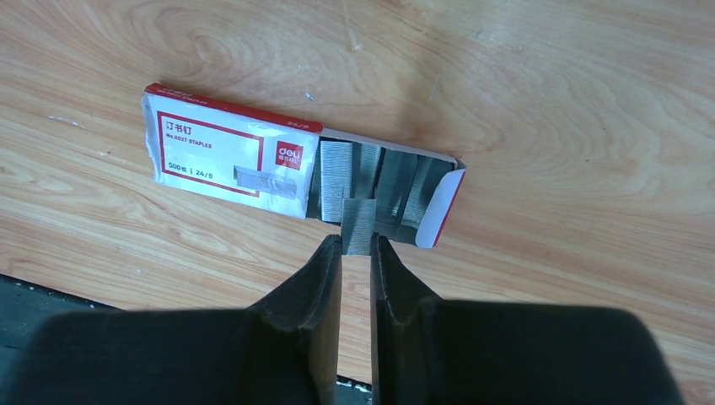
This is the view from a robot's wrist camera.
farther one between point (269, 238) and point (352, 380) - Point (352, 380)
estimated depth of point (613, 150) - 13.0 cm
point (396, 175) compared to point (620, 341), nearer - Point (620, 341)
point (180, 184) distance from lens - 15.1 cm
point (425, 67) camera range - 12.5 cm
